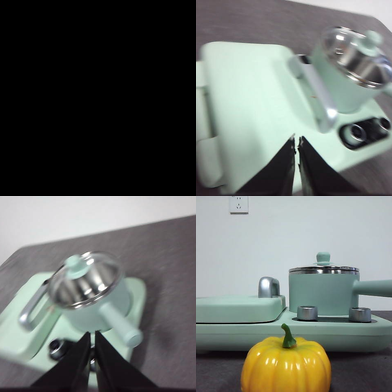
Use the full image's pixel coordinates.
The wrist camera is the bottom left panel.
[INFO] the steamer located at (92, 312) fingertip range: 0.197 m.
